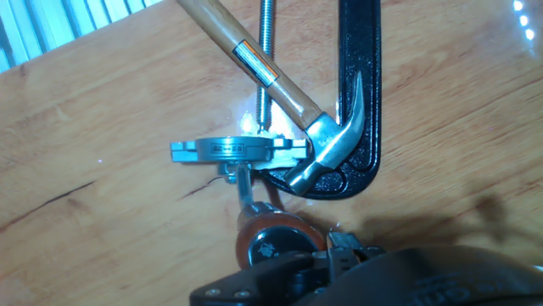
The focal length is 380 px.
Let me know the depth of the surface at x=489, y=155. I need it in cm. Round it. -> 43 centimeters
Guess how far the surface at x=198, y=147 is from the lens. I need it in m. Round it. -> 0.38 meters
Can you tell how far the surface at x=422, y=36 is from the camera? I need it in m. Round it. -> 0.44 meters
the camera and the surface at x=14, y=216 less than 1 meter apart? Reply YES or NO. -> YES
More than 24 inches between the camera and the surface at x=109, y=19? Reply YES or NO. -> NO
